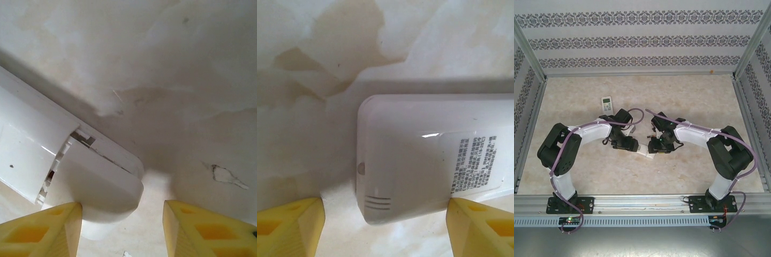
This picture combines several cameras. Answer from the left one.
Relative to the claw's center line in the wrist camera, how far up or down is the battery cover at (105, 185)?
Up 1.5 centimetres.

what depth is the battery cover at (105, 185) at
About 8.6 centimetres.

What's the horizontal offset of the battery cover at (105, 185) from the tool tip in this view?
Left 0.7 centimetres.

